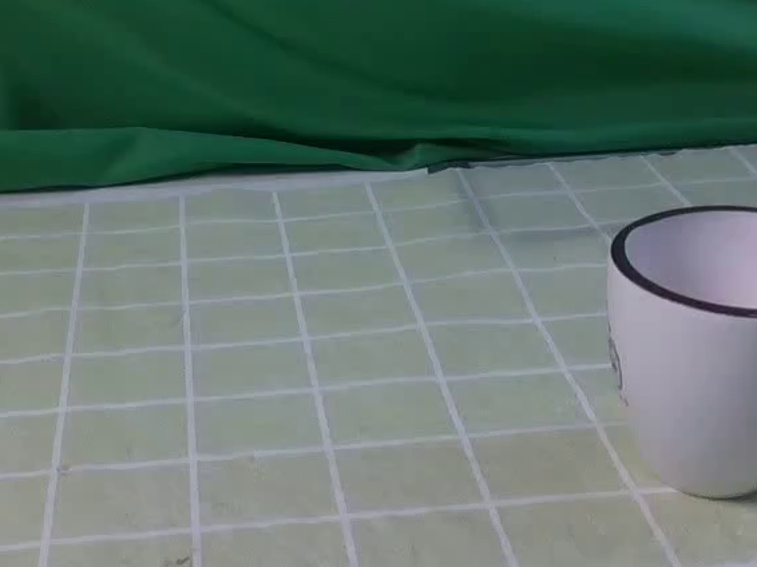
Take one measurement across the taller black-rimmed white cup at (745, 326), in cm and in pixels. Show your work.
True size ≈ 9.2 cm
Edges: (745, 207), (745, 494)
Size in pixels = 494 - 207 = 287 px
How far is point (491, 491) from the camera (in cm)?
39.1
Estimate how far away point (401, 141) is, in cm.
62.6
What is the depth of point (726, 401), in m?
0.349
